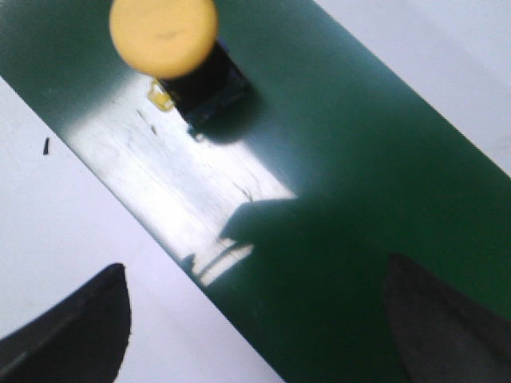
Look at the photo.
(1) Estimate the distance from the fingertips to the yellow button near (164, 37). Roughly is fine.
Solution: 8 centimetres
